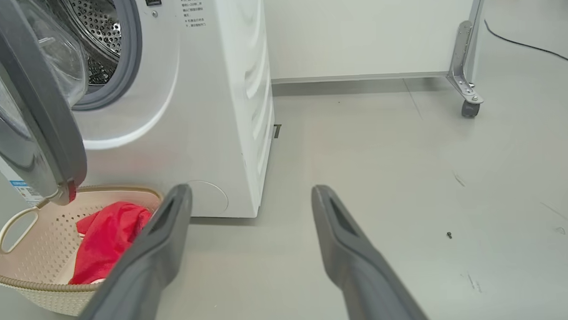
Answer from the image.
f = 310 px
depth reading for the basket seen at 45,240: 53 centimetres
depth reading for the drum seen at 89,10: 69 centimetres
depth reading for the spot at 368,90: 116 centimetres
depth reading for the spot at 295,194: 73 centimetres
depth reading for the spot at 49,141: 25 centimetres
depth reading for the spot at 322,75: 107 centimetres
greater camera distance (the spot at 90,139, the spot at 358,210): The spot at 358,210
measured depth of the spot at 258,3: 73 centimetres
